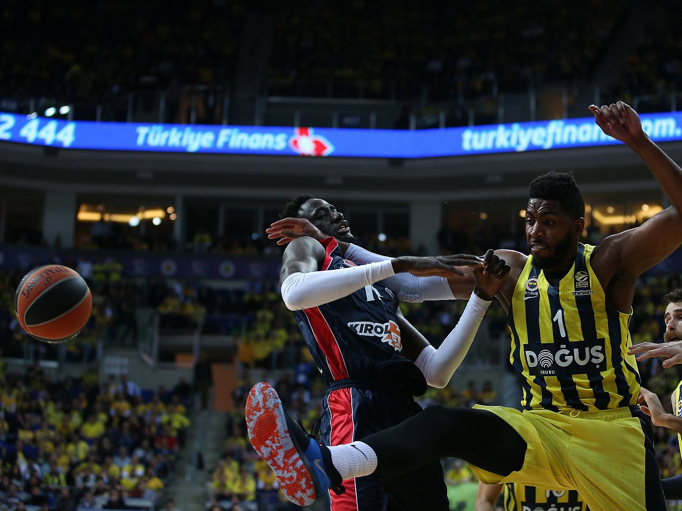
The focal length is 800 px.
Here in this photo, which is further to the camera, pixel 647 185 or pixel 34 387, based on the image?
pixel 647 185

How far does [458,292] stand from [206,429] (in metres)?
13.4

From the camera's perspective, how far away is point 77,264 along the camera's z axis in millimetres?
22818

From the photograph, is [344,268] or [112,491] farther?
[112,491]

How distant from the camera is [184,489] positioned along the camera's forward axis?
13504 mm

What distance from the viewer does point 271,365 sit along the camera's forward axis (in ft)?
62.0

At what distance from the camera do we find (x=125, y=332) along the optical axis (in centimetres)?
1966

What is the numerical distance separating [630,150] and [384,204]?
26.2ft

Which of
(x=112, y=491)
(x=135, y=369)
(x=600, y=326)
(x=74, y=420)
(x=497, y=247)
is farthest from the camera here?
(x=497, y=247)

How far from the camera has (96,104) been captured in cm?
2192

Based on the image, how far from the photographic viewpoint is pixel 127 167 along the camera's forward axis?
23.7 meters

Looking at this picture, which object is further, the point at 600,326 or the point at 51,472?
the point at 51,472

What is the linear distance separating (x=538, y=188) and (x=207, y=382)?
15378 millimetres

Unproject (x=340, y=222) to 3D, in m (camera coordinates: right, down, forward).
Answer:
(0.00, -0.21, 5.07)

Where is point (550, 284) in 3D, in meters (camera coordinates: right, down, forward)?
(1.10, 0.15, 4.16)

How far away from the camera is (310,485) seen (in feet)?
11.2

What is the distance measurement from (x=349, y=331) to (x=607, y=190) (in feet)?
69.0

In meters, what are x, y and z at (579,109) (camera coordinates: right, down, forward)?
(6.18, -3.79, 20.55)

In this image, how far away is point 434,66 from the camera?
2450 cm

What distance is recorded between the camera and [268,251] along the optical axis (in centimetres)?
2378

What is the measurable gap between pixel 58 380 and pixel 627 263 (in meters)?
16.5

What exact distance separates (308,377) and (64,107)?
10.3 m

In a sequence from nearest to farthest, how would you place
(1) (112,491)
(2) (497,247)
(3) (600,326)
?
(3) (600,326) < (1) (112,491) < (2) (497,247)
